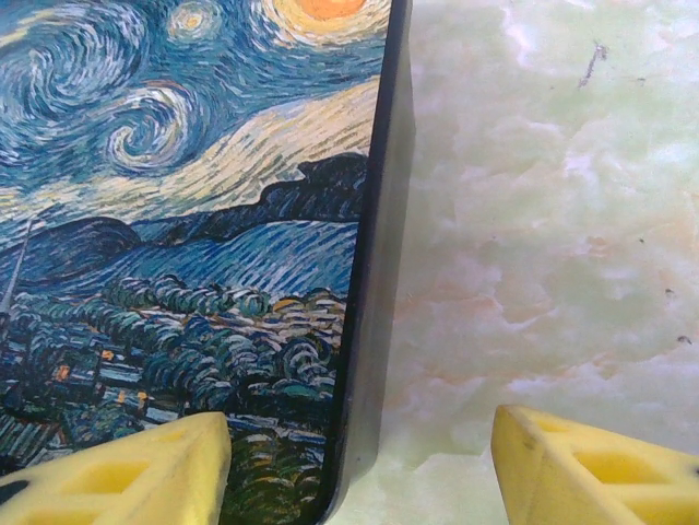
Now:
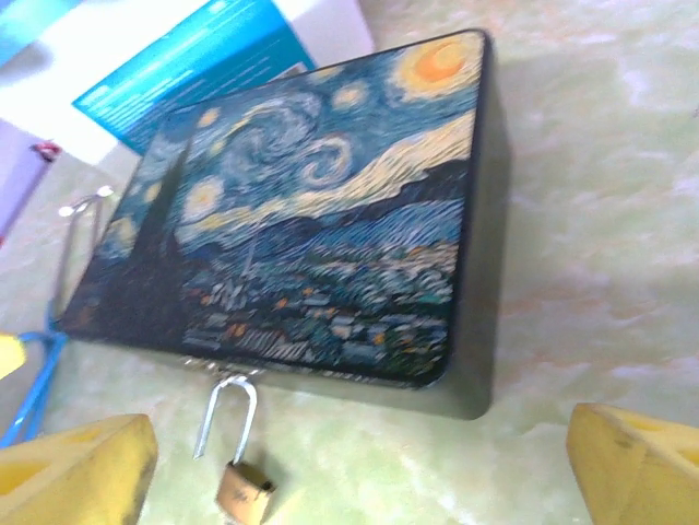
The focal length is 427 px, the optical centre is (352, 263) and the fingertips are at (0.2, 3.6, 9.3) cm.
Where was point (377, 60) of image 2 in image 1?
out of view
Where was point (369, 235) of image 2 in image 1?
[211, 267]
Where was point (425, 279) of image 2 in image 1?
[296, 355]
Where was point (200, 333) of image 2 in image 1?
out of view
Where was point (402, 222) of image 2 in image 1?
[263, 251]
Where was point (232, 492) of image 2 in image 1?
out of view
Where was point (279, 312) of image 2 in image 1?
[55, 388]
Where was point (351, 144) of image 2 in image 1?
[189, 105]
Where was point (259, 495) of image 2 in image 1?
out of view
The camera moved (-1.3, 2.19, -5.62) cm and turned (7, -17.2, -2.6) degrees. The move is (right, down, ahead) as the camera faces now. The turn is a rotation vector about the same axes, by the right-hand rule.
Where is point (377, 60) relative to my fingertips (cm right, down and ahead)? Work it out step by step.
Match in image 1: out of view, so can't triangulate
Depth by eye ≈ 23.0 cm
Right of the camera = (x - centre x) × depth / focal length = (377 - 352) × 23.0 / 427 = 1.3 cm
Down from the camera = (y - centre y) × depth / focal length = (60 - 263) × 23.0 / 427 = -10.9 cm
From the fingertips = (right, down, depth) - fingertips = (1.3, -10.9, 23.0) - (0.2, 3.6, 9.3) = (1.1, -14.5, 13.7) cm
Would closing now pinch that exact spot? no
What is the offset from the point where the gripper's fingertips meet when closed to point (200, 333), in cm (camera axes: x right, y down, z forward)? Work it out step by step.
Match in image 1: out of view, so can't triangulate
Depth by eye ≈ 20.0 cm
Right of the camera = (x - centre x) × depth / focal length = (200 - 352) × 20.0 / 427 = -7.1 cm
Down from the camera = (y - centre y) × depth / focal length = (333 - 263) × 20.0 / 427 = 3.3 cm
From the fingertips = (right, down, depth) - fingertips = (-7.1, 3.3, 20.0) - (0.2, 3.6, 9.3) = (-7.3, -0.3, 10.7) cm
Would closing now pinch that exact spot? no
